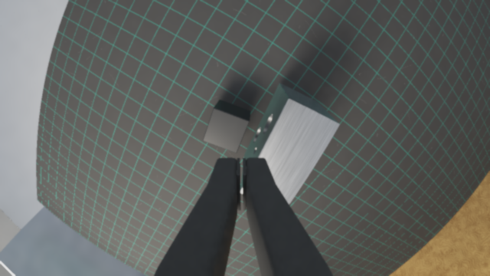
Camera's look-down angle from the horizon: 68 deg
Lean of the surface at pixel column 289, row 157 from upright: 90 deg
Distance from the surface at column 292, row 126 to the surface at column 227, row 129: 7.6 centimeters
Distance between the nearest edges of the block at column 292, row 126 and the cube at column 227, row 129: 1.3 centimeters
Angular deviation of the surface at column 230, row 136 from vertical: 90 deg
